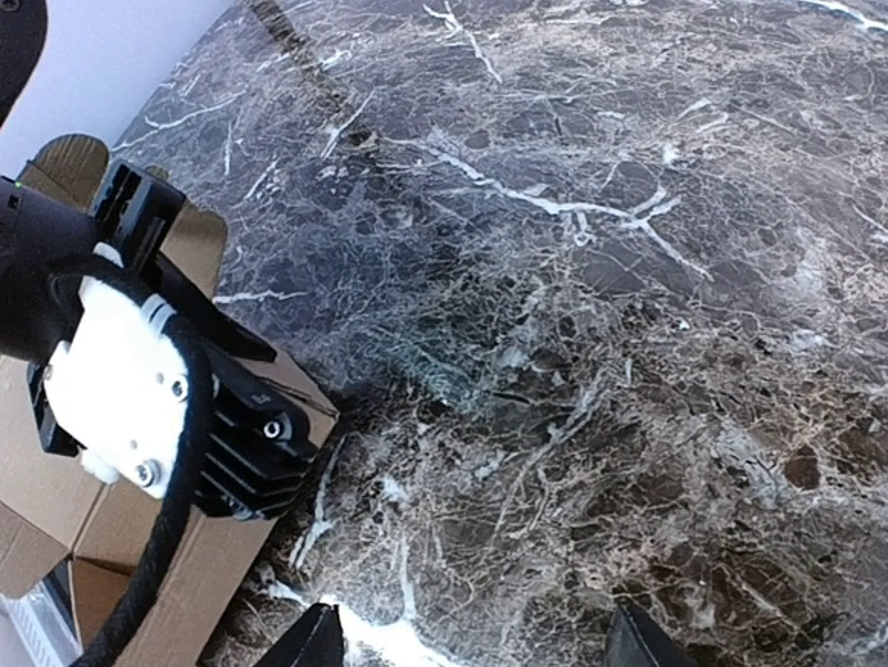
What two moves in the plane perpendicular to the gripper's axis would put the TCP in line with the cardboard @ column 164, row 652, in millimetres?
Left by 152 mm; down by 123 mm
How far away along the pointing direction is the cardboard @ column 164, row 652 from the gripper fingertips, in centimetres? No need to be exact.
6 cm
